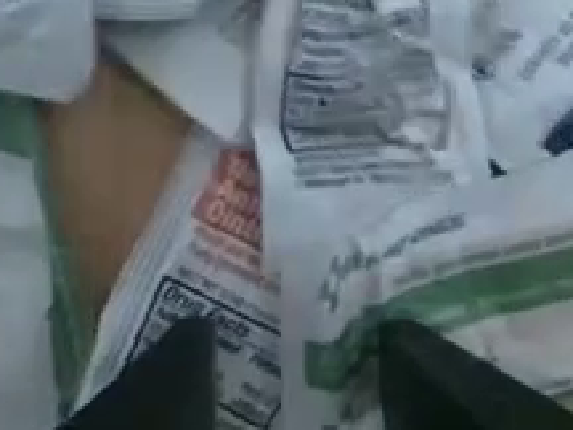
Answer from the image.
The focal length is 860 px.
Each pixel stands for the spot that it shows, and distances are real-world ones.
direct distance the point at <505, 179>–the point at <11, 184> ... 2.3 inches
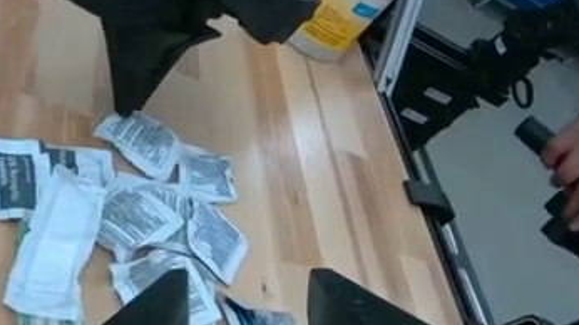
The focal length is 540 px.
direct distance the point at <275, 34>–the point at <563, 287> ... 108.4 inches
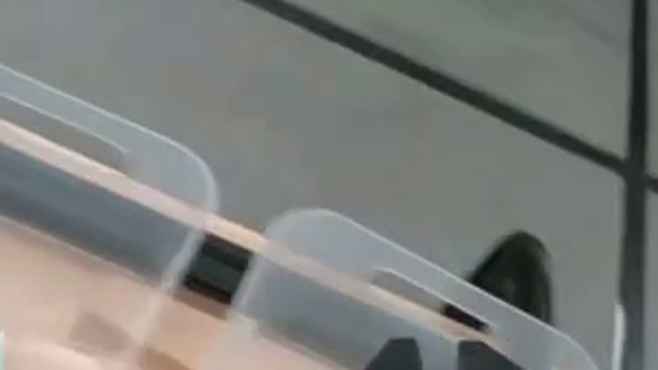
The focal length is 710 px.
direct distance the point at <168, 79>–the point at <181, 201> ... 44.9 inches
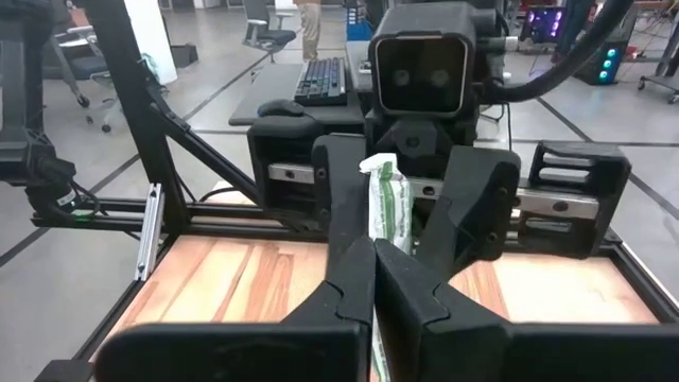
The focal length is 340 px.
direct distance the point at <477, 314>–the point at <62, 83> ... 203.6 inches
